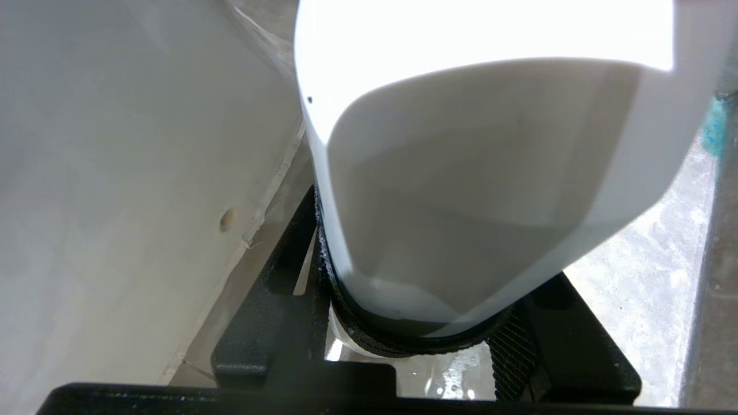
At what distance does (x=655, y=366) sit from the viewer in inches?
10.34

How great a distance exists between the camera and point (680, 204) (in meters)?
0.304

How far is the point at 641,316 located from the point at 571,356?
10.38 inches

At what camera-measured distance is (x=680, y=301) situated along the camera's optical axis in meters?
0.277

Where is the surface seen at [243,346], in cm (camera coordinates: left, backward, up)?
(2.4, -6.9, -2.6)

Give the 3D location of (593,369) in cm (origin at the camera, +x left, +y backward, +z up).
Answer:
(-4.2, -7.0, -3.1)

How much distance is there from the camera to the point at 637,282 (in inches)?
11.08

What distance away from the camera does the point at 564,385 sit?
0.068m

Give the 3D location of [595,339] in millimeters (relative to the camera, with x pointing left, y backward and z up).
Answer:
(-45, -75, -27)

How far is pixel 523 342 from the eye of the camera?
0.263ft

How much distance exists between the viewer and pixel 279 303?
7.9cm

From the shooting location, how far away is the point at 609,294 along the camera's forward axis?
280 millimetres

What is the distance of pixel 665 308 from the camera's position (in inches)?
10.83
